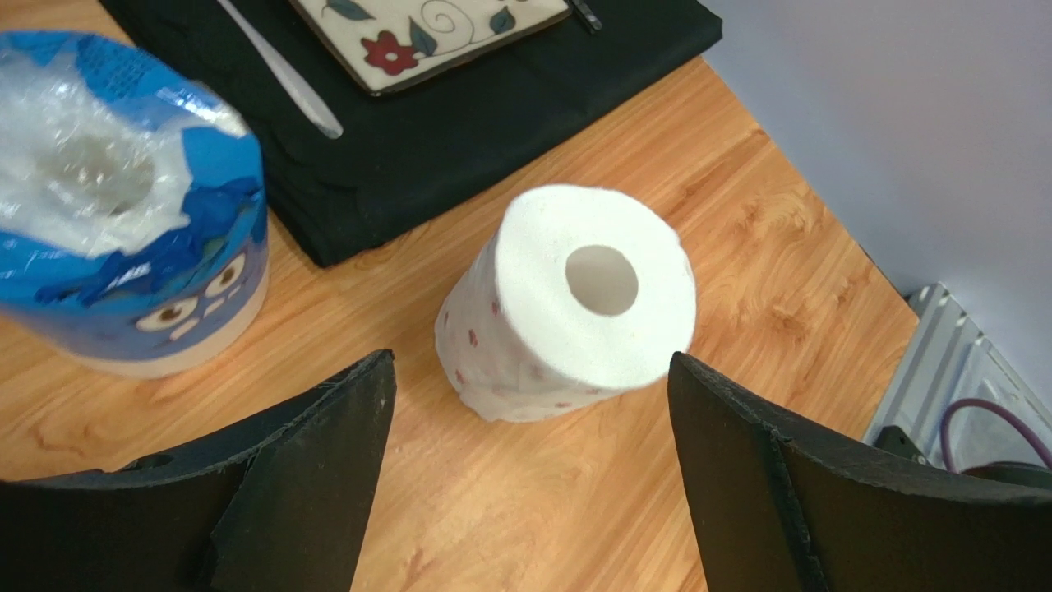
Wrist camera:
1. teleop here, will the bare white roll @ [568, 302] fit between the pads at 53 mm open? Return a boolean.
false
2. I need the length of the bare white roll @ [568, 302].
That's around 147 mm.
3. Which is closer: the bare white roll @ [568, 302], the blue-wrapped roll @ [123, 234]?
The blue-wrapped roll is closest.
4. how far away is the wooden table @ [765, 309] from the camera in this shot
Maybe 458 mm.
